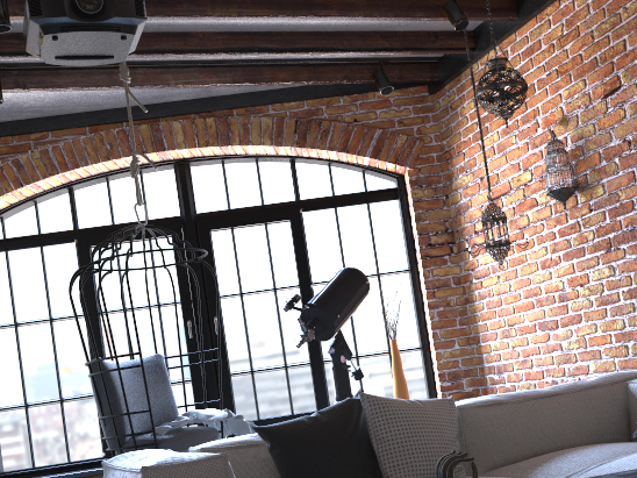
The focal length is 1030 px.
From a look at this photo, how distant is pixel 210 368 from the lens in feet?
22.1

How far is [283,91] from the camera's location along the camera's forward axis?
22.0 feet

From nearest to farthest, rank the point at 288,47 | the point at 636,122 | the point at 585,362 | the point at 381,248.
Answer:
the point at 636,122
the point at 585,362
the point at 288,47
the point at 381,248

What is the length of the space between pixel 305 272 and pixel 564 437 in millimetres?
2949

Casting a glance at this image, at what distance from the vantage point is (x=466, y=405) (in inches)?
163

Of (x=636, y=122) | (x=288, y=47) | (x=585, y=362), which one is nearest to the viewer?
(x=636, y=122)

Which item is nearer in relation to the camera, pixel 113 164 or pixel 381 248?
pixel 113 164

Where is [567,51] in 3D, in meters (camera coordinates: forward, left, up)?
(5.20, -1.26, 0.94)

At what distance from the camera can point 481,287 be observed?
630 cm

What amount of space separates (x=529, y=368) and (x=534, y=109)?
1458 mm

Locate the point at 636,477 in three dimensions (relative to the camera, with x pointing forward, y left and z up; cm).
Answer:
(213, -68, -51)

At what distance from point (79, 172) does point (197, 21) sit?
174 centimetres

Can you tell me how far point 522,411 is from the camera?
13.7ft

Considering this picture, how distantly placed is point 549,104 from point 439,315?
1699 millimetres

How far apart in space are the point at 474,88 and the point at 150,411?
7.95 ft

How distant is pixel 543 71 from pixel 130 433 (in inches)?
110

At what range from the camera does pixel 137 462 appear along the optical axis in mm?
3460

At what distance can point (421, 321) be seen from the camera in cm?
673

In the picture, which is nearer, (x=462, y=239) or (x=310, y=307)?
(x=310, y=307)

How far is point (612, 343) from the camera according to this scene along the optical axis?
500cm

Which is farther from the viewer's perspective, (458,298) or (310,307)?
(458,298)

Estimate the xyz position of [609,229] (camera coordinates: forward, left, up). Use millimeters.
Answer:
(4952, -1421, 49)

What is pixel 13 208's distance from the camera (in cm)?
686
